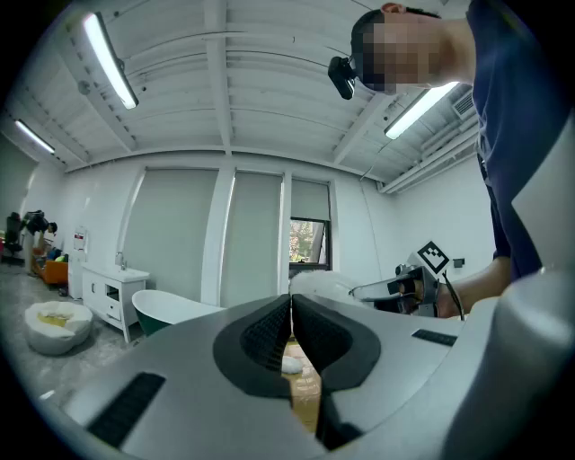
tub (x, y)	[171, 311]
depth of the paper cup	Paper cup not visible.
